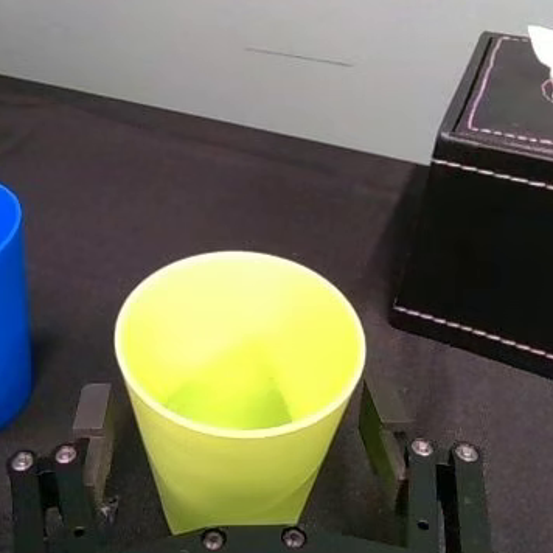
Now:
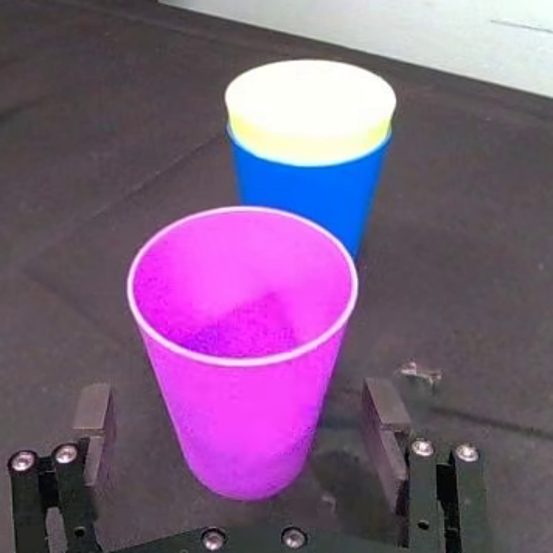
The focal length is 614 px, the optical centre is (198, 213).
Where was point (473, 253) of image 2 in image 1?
hidden
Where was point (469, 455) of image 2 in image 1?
on the gripper
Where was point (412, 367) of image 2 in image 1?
hidden
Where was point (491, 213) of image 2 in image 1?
hidden
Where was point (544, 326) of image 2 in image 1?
hidden
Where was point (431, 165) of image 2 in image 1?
[150, 223]
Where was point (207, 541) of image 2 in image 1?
on the gripper
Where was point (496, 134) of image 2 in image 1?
[220, 179]
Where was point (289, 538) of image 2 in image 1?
on the gripper
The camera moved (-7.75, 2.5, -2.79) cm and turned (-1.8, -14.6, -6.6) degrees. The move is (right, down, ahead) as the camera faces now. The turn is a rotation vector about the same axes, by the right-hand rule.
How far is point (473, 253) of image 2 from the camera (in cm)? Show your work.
Match in image 1: hidden, so can't triangulate
Depth by eye ≈ 29.3 cm
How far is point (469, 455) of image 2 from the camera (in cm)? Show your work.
Match in image 1: it moves with the camera, so can't triangulate
Depth by eye ≈ 14.9 cm
